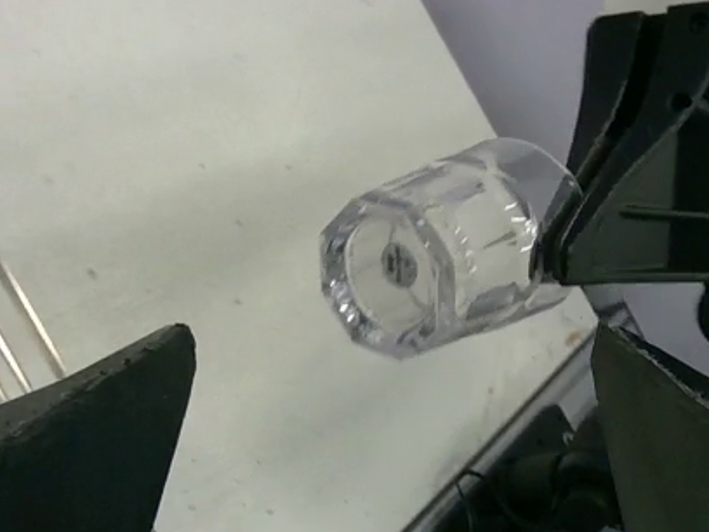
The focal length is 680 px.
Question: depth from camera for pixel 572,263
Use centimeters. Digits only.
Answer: 20.2

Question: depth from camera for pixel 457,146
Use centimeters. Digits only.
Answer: 70.4

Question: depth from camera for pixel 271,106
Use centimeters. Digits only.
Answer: 57.6

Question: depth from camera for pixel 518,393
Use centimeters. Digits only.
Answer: 63.3

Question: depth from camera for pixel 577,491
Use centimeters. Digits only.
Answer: 47.0

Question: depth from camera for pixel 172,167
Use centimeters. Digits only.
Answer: 50.4

